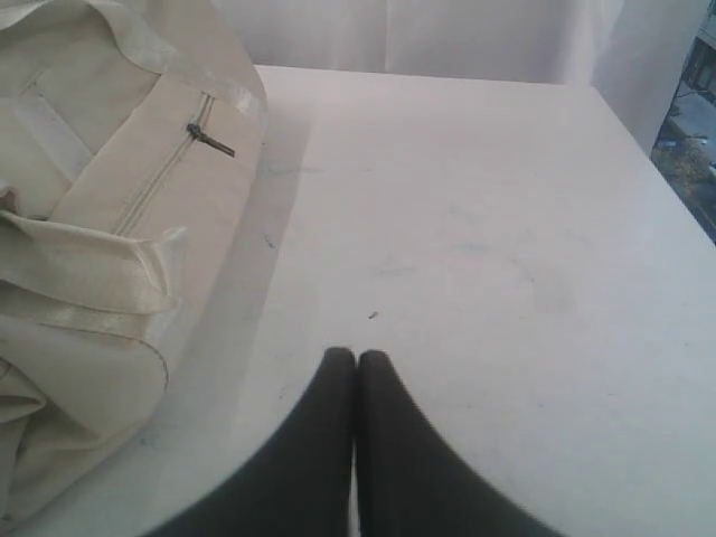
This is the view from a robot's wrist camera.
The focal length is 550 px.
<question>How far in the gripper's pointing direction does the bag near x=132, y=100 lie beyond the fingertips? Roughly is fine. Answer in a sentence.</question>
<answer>The gripper's remaining advance to be level with the bag near x=132, y=100 is 11 inches.</answer>
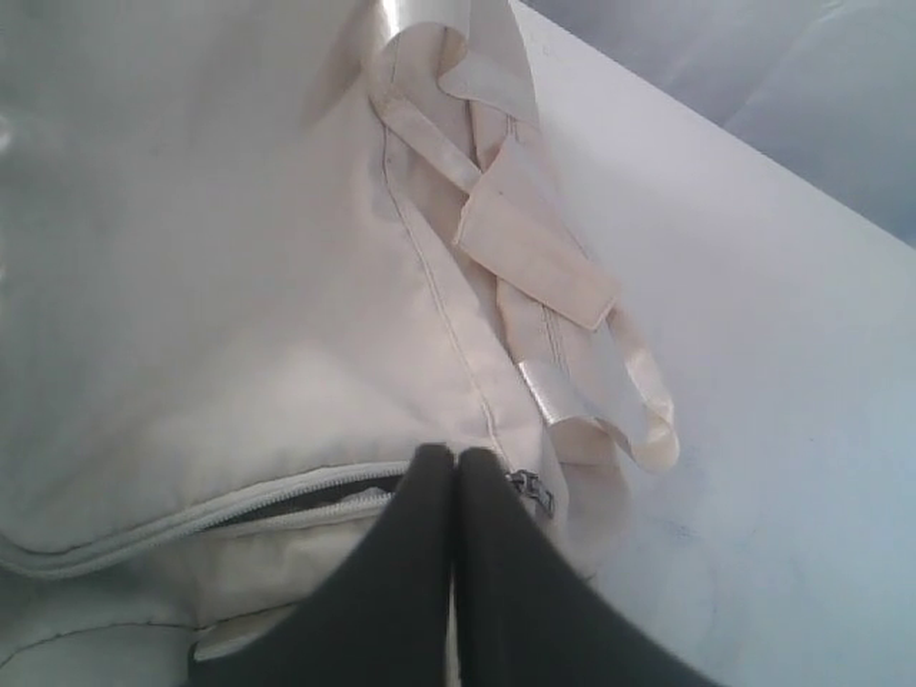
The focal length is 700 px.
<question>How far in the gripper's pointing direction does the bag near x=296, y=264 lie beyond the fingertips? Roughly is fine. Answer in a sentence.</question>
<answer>The gripper's remaining advance to be level with the bag near x=296, y=264 is 9 inches.</answer>
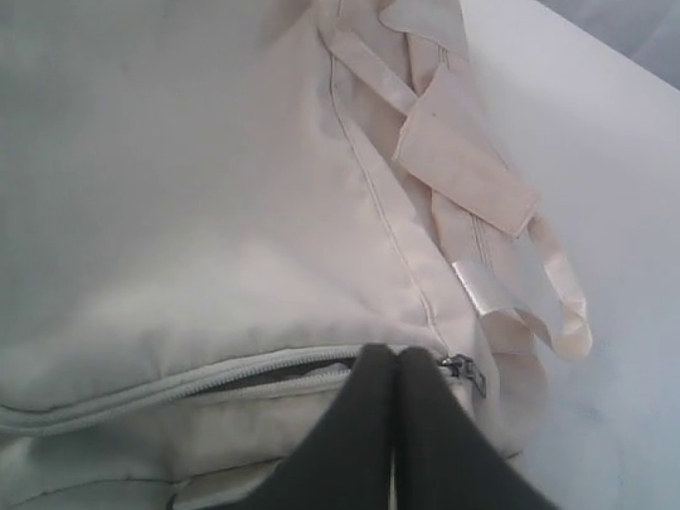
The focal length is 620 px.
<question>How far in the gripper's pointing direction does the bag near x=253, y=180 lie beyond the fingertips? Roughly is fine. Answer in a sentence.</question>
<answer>The gripper's remaining advance to be level with the bag near x=253, y=180 is 9 inches.</answer>
